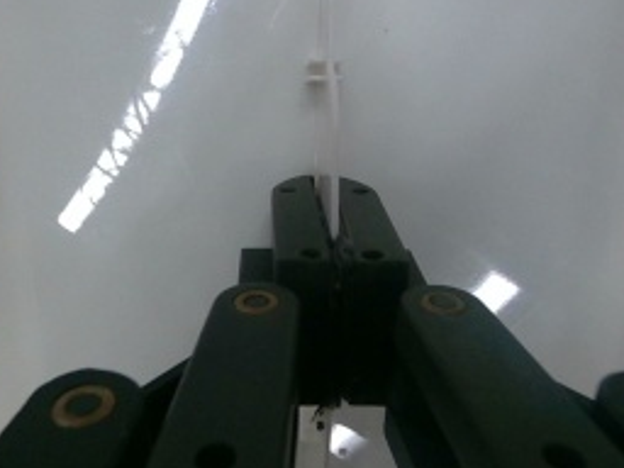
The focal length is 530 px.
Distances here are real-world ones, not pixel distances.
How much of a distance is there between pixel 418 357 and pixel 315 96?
83 mm

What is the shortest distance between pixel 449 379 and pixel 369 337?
2.5 cm

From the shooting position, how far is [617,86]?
0.426 feet

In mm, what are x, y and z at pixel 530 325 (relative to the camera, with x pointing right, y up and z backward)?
(63, -27, -158)

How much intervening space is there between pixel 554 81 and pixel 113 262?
0.131 metres

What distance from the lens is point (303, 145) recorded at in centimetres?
14.3

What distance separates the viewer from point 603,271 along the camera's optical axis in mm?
150

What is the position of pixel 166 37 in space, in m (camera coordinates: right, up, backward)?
(-0.037, 0.051, -0.133)

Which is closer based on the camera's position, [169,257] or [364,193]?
[364,193]

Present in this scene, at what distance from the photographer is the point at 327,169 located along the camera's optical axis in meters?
0.144

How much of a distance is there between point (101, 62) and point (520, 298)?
0.134m

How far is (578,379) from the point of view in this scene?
0.165m

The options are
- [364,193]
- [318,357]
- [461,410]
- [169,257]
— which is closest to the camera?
[461,410]

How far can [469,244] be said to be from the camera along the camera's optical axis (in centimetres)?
14.9

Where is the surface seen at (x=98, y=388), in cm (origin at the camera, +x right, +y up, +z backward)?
(-2.6, -1.9, -6.3)

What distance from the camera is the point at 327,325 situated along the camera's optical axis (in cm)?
8.9

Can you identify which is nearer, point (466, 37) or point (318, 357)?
point (318, 357)

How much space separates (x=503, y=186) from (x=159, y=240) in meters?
0.098

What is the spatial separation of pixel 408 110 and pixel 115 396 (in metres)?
0.101

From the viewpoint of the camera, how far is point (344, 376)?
9.2 cm

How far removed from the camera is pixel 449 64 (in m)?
0.130

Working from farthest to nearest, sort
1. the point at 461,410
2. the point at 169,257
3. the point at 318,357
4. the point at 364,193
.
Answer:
the point at 169,257 > the point at 364,193 > the point at 318,357 > the point at 461,410

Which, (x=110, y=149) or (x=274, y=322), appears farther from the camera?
(x=110, y=149)
